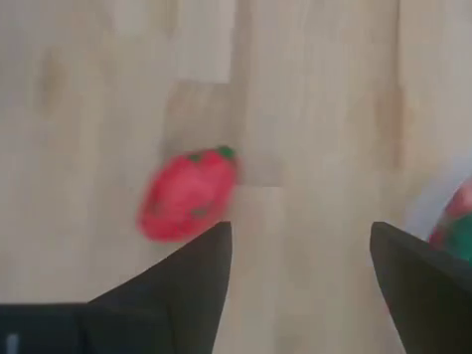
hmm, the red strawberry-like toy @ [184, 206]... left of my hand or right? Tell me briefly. Should be left.
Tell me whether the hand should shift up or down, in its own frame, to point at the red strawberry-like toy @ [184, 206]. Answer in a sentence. The gripper should go down.
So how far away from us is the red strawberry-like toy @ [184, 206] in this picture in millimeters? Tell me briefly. Estimated at 205 millimeters.
